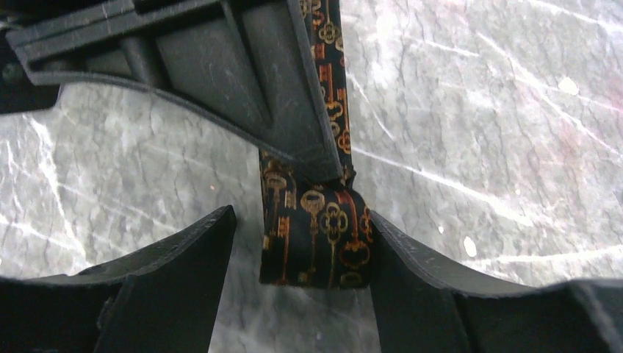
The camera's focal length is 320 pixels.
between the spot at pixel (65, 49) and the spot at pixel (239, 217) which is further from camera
The spot at pixel (239, 217)
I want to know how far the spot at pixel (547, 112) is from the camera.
0.167 m
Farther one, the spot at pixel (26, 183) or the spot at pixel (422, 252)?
The spot at pixel (26, 183)
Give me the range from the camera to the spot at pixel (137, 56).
0.110 m
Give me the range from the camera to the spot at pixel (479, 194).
0.157 m
